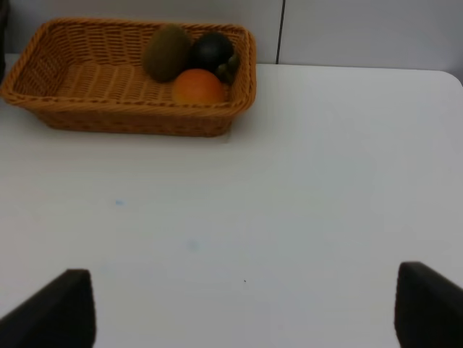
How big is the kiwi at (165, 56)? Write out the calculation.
Real span ~ 8.8 cm
Endpoints: (154, 79), (180, 26)
Span in the image = sqrt((180 - 154)**2 + (79 - 26)**2) = 59 px
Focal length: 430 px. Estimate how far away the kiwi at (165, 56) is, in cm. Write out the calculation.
Depth = focal length * real span / span in the image = 430 * 8.8 / 59 = 64.1 cm
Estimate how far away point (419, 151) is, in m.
0.594
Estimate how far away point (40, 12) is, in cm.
70.8
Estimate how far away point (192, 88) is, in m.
0.616
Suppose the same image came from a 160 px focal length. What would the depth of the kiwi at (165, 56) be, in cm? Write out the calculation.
Depth = focal length * real span / span in the image = 160 * 8.8 / 59 = 23.9 cm
